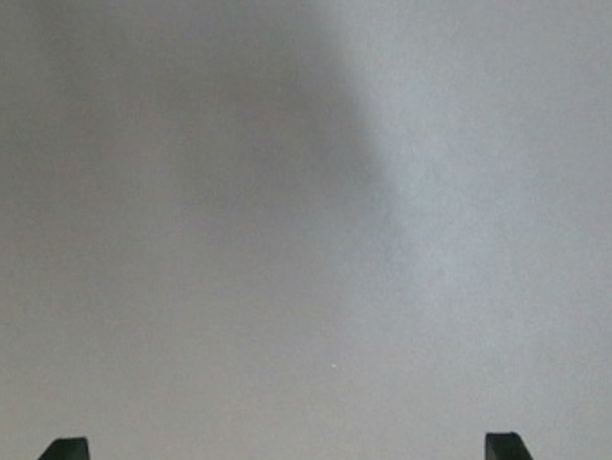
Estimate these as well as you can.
(1) Find the distance between the point at x=464, y=421 and the camera. In m, please.
Solution: 0.454m.
(2) Find the distance between the point at x=322, y=82 and the camera. In m, please.
Solution: 0.424m.
(3) Find the distance between the point at x=351, y=2 and the camera. In m, please.
Solution: 0.414m.
(4) Find the distance between the point at x=318, y=389 and the camera. In m, please.
Solution: 0.457m.
(5) Find the distance between the point at x=182, y=121 and the camera. In m, please.
Solution: 0.433m.
(6) Find the distance between the point at x=267, y=372 and the camera. In m, please.
Solution: 0.457m.
(7) What depth would a depth sensor at the camera report for the point at x=147, y=345, in m?
Solution: 0.458m.
